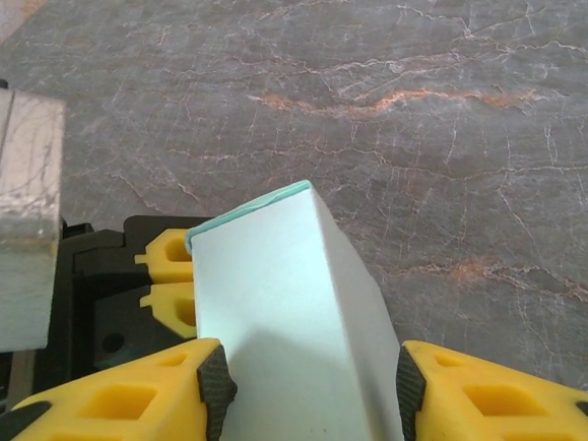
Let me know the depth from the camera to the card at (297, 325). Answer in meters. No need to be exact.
0.09 m

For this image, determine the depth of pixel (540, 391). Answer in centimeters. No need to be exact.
7 cm

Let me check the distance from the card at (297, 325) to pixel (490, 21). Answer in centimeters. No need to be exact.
24 cm

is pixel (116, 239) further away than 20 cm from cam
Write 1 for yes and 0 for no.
0

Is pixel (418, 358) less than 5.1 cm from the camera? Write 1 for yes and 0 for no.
0

